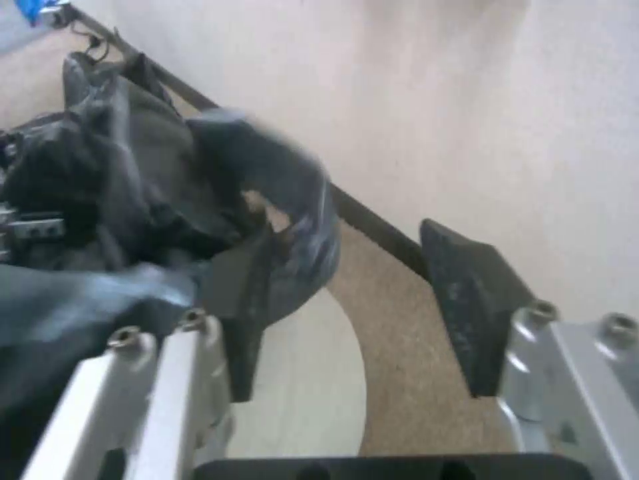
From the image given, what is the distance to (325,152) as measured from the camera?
2.234 feet
